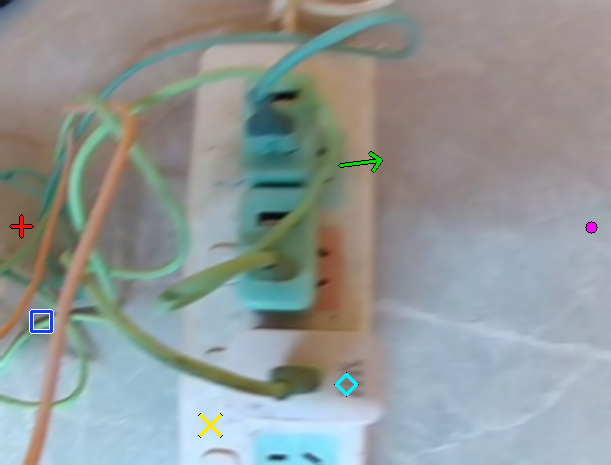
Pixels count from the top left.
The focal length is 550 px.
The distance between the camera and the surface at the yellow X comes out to 213 mm.
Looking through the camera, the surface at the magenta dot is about 252 mm away.
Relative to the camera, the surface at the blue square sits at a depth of 250 mm.
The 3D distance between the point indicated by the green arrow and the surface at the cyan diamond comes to 124 mm.
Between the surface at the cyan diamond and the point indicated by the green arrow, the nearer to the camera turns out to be the surface at the cyan diamond.
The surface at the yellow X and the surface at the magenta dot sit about 208 mm from each other.
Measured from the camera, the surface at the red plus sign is 260 mm away.
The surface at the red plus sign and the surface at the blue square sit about 52 mm from each other.
